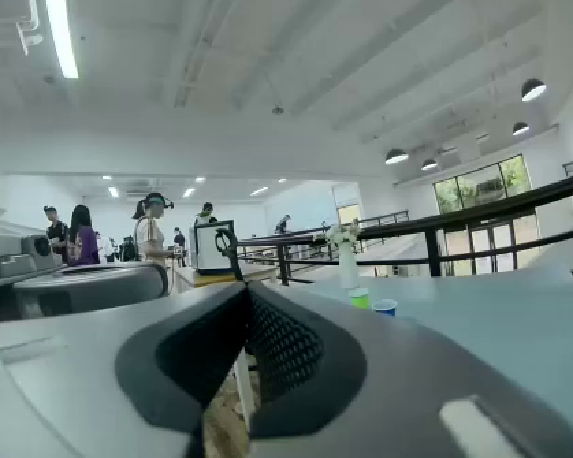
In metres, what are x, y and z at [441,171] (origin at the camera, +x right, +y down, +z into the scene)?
(4.987, -1.573, 5.859)

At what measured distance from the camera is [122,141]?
8.301ft

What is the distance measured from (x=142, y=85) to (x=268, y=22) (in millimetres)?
2282

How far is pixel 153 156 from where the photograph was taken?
2.859 meters

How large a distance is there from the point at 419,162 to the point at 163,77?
7486 millimetres

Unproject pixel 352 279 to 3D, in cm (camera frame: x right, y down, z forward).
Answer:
(34.3, 26.8, 110.5)

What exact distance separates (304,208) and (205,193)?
2797 millimetres

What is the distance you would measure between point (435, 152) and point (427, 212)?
76.77 inches

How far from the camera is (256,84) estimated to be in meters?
3.110

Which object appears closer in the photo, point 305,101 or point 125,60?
point 125,60

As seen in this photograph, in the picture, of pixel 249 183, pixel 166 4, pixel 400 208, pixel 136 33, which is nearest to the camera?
pixel 166 4

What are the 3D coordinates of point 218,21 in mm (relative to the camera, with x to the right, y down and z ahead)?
(-720, -2398, 1570)

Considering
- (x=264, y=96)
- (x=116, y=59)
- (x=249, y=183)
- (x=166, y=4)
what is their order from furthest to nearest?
(x=249, y=183)
(x=264, y=96)
(x=116, y=59)
(x=166, y=4)

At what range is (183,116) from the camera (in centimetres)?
309.4

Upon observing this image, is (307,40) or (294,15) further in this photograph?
(307,40)

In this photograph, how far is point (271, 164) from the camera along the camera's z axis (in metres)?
4.301

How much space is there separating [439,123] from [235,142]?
608.4 cm

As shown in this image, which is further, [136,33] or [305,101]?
[305,101]

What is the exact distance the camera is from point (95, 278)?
3.75 inches

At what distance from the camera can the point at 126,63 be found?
1.808 metres

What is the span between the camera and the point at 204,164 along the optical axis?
11.225ft

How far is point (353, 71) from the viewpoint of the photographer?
3.127 metres

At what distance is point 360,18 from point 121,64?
3.720m
